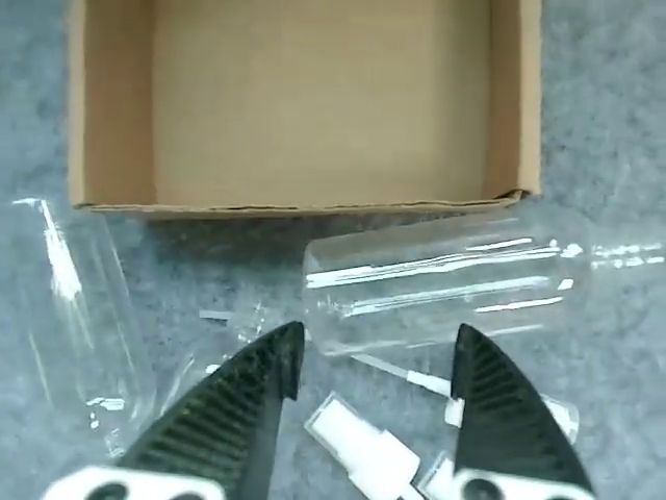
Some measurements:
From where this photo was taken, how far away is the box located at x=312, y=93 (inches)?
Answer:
Depth: 7.6 in.
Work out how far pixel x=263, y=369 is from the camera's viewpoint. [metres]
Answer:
It's roughly 0.108 m from the lens.
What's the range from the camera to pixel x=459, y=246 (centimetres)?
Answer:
Looks like 18.1 cm.
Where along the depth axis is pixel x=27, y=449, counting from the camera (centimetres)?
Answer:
It's about 21.6 cm away.
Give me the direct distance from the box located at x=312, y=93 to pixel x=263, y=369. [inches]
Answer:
The distance is about 5.0 in.
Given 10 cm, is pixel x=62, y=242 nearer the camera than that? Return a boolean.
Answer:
false
